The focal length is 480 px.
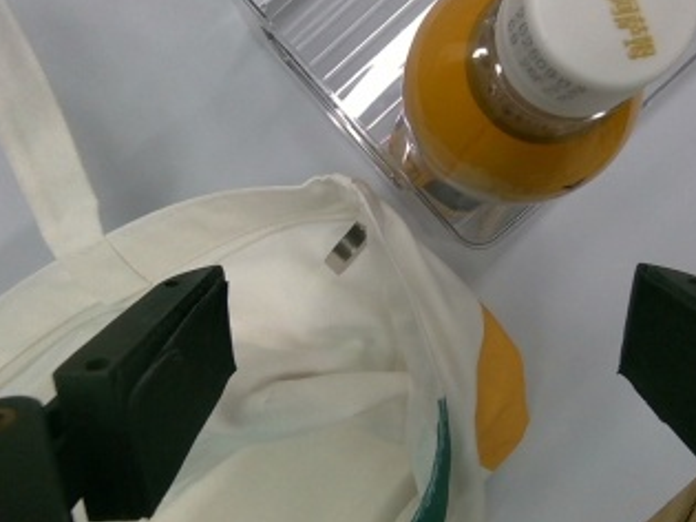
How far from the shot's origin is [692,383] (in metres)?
0.075

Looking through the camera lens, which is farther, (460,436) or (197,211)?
(197,211)

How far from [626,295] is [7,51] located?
0.298 meters

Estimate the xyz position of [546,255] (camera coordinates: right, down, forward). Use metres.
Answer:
(0.103, -0.003, 0.242)

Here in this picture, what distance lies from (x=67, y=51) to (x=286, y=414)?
0.694 feet

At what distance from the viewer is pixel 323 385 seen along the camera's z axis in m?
0.169

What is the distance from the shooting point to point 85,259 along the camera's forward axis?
20.2cm

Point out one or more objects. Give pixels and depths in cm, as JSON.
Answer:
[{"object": "cap", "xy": [597, 45], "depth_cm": 7.3}]

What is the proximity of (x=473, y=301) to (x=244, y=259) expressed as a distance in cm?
9.5

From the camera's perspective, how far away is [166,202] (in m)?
0.249

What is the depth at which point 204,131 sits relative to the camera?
24.6cm

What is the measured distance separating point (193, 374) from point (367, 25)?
209 mm

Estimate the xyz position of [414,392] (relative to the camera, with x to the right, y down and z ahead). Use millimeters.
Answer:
(24, 48, 172)

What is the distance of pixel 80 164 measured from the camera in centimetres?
19.9

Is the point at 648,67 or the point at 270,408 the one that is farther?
the point at 270,408

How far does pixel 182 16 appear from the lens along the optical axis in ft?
0.795

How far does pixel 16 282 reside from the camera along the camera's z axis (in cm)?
25.4

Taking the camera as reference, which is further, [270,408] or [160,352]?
[270,408]
